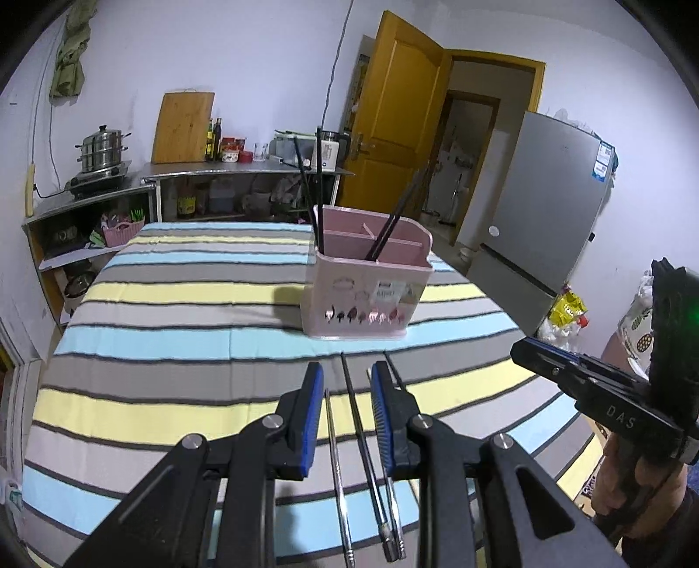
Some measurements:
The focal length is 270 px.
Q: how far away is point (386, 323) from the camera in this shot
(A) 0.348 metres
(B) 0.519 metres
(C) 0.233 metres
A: A
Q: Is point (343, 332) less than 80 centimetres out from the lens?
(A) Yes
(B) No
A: A
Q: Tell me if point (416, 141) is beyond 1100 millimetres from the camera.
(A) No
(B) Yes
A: B
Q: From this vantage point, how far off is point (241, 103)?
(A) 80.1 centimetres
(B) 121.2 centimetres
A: B
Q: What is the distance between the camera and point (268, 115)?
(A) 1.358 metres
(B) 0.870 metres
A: A
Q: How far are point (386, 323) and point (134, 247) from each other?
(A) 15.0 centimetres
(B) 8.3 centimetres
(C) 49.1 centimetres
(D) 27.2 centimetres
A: C
